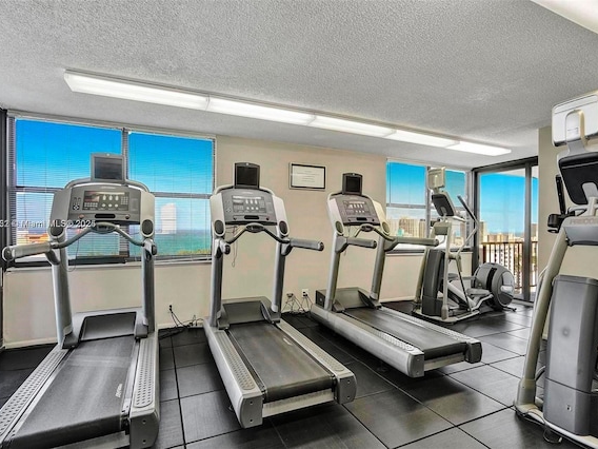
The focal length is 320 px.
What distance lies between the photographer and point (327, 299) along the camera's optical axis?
428 cm

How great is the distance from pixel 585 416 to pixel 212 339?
2916mm

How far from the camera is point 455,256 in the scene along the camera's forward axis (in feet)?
16.5

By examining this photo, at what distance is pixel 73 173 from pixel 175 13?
2.86 metres

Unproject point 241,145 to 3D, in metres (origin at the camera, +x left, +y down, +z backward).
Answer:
(0.85, -1.16, -4.75)

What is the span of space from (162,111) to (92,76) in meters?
0.94

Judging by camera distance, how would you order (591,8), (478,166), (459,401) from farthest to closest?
(478,166)
(459,401)
(591,8)

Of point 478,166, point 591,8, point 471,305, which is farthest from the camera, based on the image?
point 478,166

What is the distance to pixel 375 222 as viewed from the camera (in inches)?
166

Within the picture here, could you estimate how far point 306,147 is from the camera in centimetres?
518

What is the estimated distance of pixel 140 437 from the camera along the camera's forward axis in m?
1.95

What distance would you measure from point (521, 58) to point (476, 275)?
12.8ft

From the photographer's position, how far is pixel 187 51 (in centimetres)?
239

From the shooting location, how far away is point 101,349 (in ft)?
9.64

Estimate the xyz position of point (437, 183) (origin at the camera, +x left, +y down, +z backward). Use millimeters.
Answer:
(-2113, -619, -4921)

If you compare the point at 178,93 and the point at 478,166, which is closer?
the point at 178,93

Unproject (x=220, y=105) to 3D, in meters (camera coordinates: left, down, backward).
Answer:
(0.83, -1.25, -3.38)

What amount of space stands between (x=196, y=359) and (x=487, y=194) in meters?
6.46

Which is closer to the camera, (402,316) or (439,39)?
(439,39)

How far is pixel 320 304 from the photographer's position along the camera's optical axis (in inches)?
178

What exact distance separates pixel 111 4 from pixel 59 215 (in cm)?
193

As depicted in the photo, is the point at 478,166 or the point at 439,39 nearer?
the point at 439,39

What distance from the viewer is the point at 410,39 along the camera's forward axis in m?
2.24
